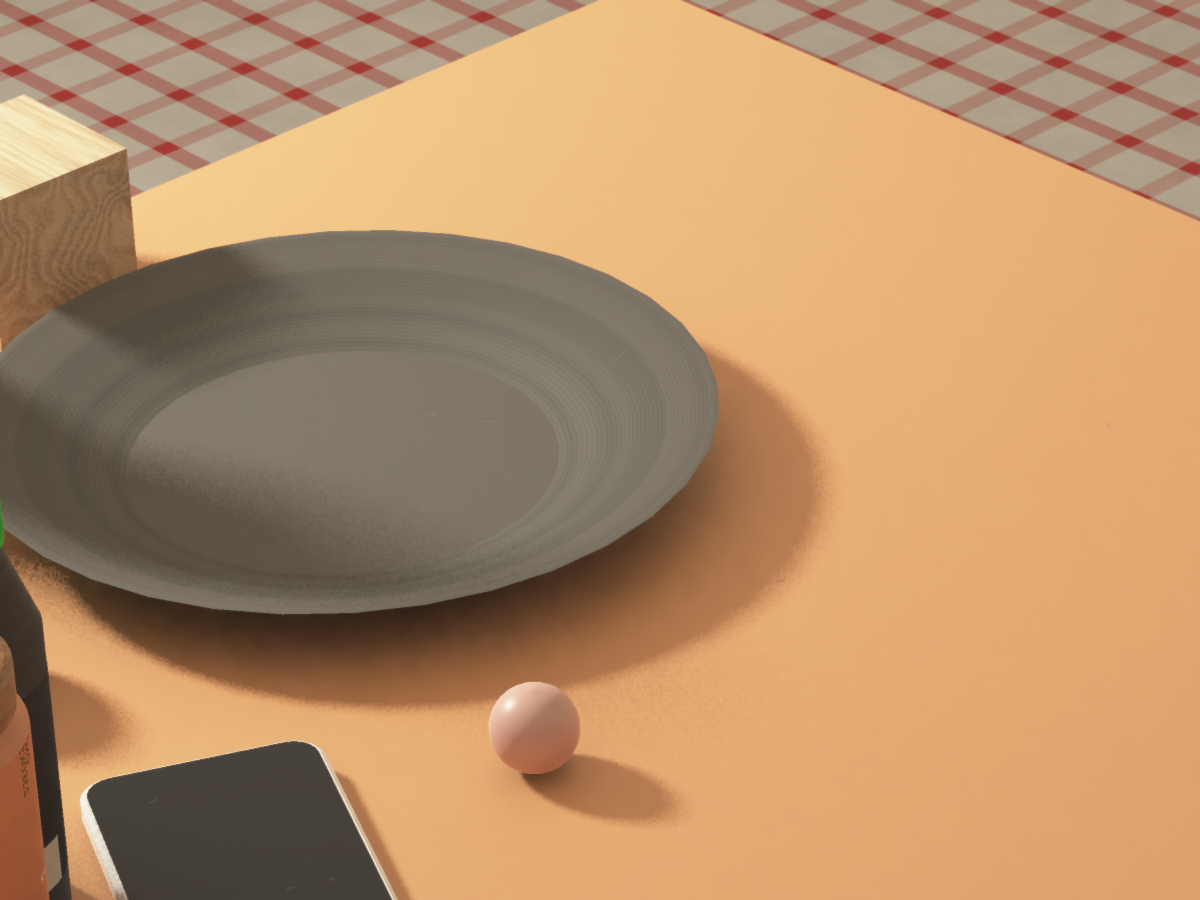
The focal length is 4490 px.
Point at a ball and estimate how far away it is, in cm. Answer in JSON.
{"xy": [534, 728], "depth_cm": 125.8}
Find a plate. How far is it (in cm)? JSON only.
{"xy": [346, 421], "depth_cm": 143.9}
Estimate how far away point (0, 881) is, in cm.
111.1
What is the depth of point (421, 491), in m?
1.401
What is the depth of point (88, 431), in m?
1.428
